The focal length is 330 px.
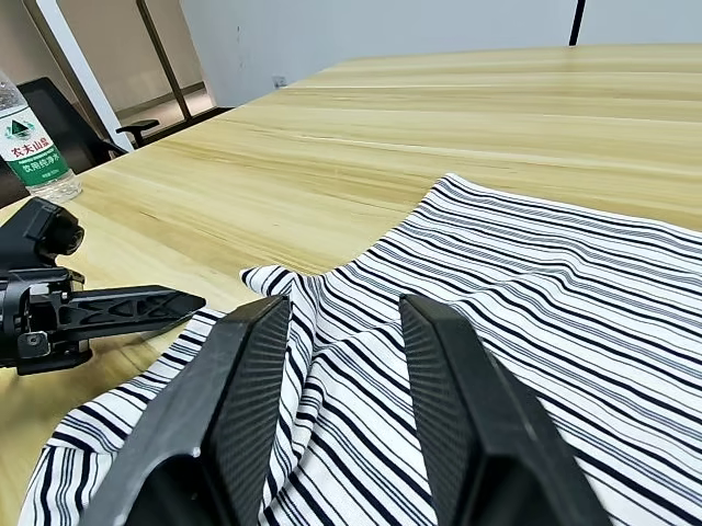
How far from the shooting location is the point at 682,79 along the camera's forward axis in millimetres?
457

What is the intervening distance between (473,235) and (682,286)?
13.2 cm

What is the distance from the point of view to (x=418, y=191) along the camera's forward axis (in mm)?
347

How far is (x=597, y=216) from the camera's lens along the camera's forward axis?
0.265m

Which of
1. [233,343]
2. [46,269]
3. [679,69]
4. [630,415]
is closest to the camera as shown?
[233,343]

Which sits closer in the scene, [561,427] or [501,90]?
[561,427]

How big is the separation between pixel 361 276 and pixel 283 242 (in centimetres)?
9.9

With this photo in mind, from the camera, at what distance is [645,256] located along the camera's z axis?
0.735ft

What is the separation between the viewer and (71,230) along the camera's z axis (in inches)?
9.59

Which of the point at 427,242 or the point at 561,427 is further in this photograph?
the point at 427,242

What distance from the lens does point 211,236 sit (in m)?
0.352

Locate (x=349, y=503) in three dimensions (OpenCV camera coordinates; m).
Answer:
(-0.001, 0.100, 0.150)

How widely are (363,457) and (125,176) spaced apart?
0.582m

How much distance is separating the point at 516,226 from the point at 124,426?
307mm

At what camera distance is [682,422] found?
0.488 ft

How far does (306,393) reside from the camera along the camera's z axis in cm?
19.1

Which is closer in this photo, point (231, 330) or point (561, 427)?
point (231, 330)

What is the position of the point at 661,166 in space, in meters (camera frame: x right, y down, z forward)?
(0.289, -0.107, 0.306)

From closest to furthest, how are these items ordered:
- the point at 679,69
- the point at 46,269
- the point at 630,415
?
1. the point at 630,415
2. the point at 46,269
3. the point at 679,69

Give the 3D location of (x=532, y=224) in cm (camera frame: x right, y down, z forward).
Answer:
(14.8, -4.6, 27.2)

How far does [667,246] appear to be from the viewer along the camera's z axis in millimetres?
228

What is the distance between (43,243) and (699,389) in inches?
15.31

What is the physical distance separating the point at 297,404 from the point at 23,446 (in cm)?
17.5
